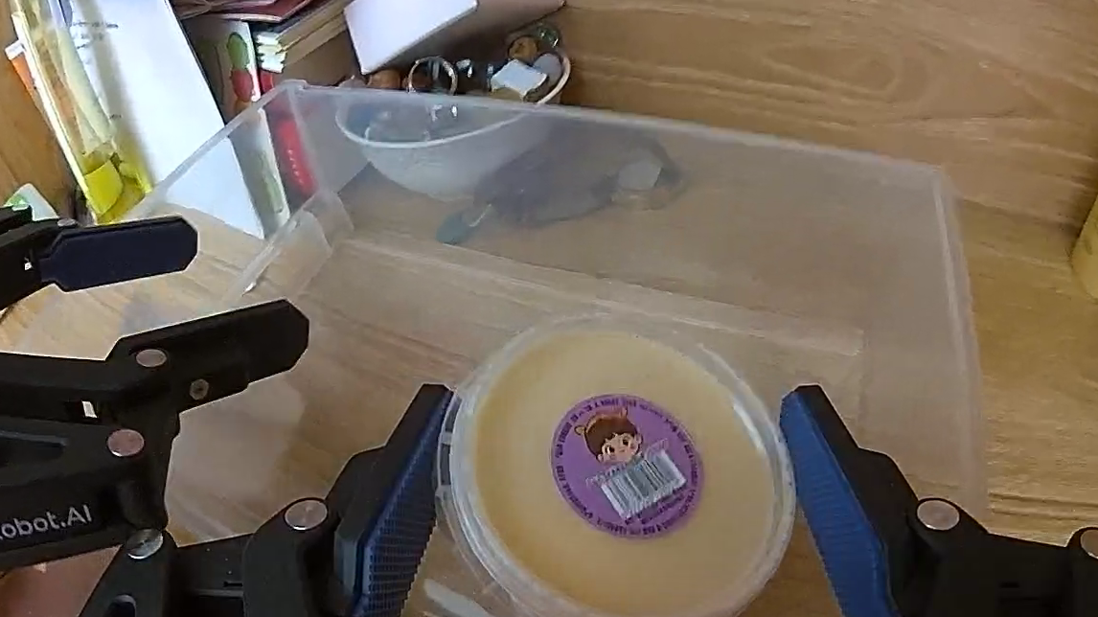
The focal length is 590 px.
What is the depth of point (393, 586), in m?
0.073
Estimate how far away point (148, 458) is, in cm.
7.0
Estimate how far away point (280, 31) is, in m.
0.210
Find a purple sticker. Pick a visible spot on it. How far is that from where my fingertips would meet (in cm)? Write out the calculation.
Where the fingertips would meet: at (621, 414), depth ≈ 12.9 cm
Purple sticker: at (624, 462), depth ≈ 10.7 cm
Ahead = object depth - fingertip depth = 10.7 - 12.9 = -2.2 cm
Right of the fingertips ≈ 0.0 cm
Down from the fingertips ≈ 0.3 cm
Distance = sqrt(ahead^2 + right^2 + down^2) = sqrt((-2.2)^2 + 0.0^2 + 0.3^2) = 2.2 cm
